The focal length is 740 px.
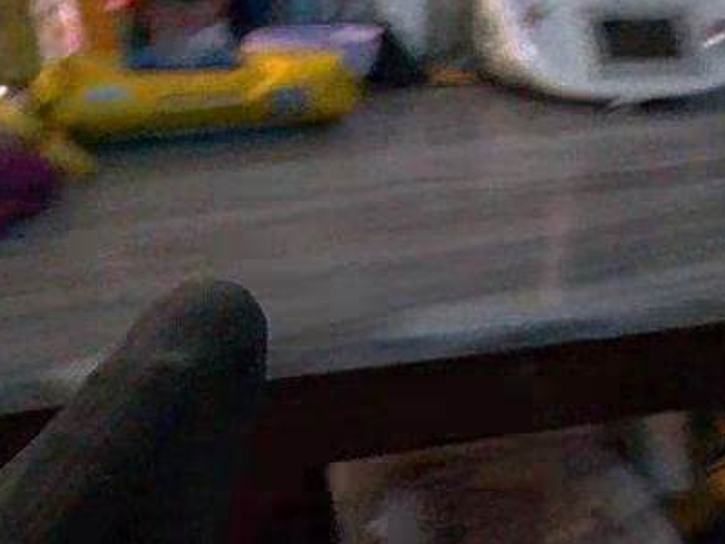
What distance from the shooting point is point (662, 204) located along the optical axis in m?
0.461

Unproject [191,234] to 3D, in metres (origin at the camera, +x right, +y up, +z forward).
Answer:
(-0.100, 0.022, 0.450)

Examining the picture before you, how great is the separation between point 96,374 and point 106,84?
572mm

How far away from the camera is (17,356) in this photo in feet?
1.089

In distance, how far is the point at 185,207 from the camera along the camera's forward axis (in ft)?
1.628

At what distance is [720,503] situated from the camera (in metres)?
0.858

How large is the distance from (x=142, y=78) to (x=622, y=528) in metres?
0.679

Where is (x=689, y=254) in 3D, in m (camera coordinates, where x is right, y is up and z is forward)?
(0.180, 0.010, 0.389)

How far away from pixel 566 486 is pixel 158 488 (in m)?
0.879

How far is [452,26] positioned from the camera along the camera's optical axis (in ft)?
2.808

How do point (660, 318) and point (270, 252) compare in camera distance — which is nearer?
point (660, 318)

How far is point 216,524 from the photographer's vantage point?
85 mm

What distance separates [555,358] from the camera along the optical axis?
0.352 m

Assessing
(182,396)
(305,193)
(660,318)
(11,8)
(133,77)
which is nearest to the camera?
(182,396)

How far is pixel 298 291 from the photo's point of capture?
37.3 centimetres

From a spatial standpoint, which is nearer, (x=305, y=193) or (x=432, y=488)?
(x=305, y=193)

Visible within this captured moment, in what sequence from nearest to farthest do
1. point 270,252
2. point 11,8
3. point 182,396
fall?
point 182,396 < point 270,252 < point 11,8

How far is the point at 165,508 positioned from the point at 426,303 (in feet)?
0.942

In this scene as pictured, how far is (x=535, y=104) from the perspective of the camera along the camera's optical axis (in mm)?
750

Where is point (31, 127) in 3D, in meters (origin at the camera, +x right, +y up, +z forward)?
(-0.229, 0.101, 0.547)

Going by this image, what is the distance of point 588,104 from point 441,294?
46.8 centimetres

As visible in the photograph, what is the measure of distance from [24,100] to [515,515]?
2.125 ft
